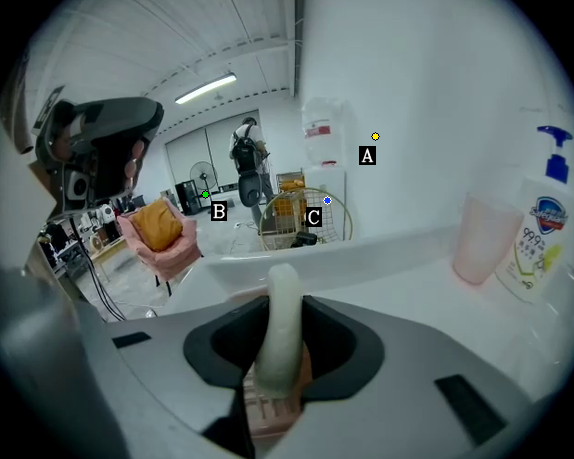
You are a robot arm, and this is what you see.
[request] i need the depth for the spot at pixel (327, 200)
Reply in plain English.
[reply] Somewhere near 101.8 cm.
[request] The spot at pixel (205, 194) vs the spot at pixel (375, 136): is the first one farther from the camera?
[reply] Yes.
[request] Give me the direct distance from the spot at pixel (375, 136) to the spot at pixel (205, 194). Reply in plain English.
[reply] Somewhere around 469.6 cm.
